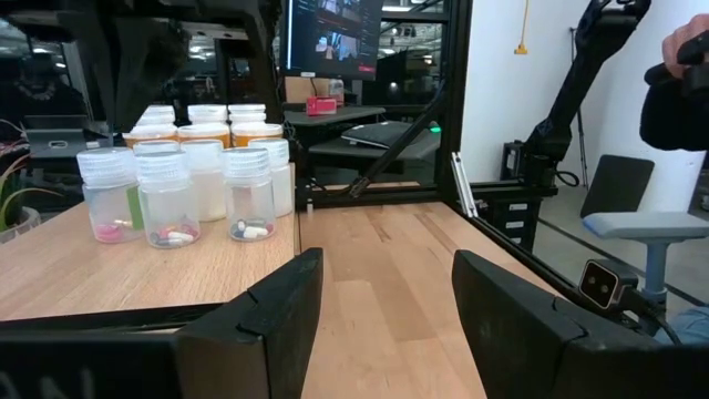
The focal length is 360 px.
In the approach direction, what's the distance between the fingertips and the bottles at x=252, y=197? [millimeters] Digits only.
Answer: 138
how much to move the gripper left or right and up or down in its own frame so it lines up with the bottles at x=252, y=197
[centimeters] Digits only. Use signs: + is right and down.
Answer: -8.4, 2.6
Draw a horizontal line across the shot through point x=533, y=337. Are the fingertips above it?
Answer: yes
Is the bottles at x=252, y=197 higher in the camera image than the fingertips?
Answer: yes
